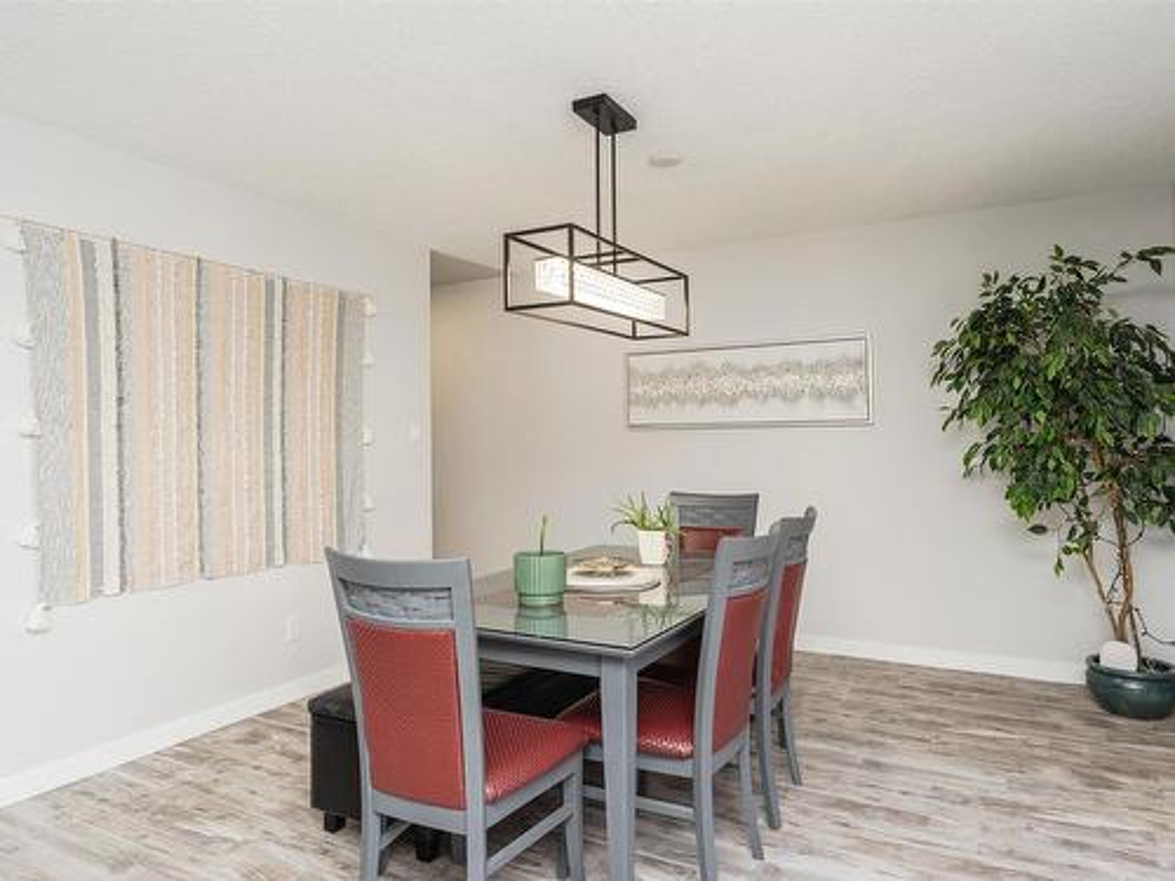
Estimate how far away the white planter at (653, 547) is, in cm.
306.4
